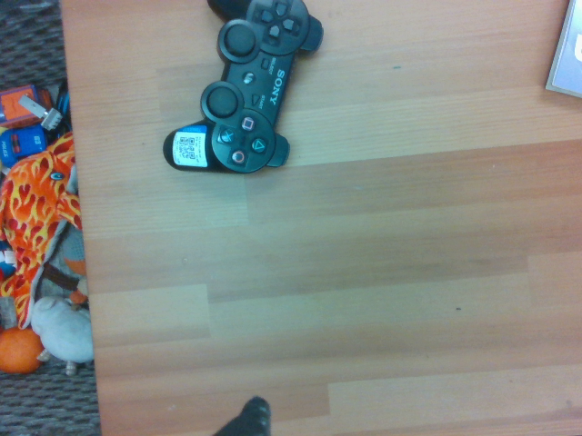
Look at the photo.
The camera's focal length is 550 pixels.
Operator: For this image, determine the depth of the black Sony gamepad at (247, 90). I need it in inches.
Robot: 15.7 in.
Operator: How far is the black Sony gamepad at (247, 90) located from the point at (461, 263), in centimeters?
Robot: 21.2 cm.
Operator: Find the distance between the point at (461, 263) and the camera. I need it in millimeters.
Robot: 435 mm.
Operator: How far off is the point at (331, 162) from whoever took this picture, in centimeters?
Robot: 43.0 cm.
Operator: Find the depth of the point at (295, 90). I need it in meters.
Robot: 0.428 m.
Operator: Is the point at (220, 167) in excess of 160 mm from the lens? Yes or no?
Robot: Yes.
